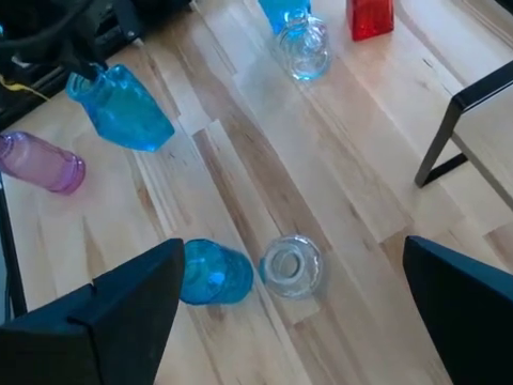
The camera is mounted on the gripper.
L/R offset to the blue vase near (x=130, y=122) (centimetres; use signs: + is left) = 16
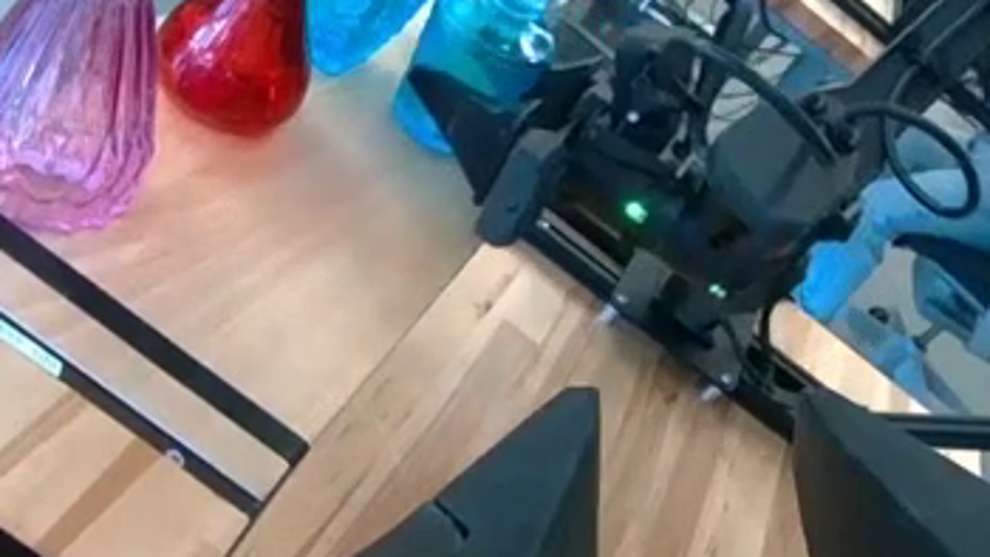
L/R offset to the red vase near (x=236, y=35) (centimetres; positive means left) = 19
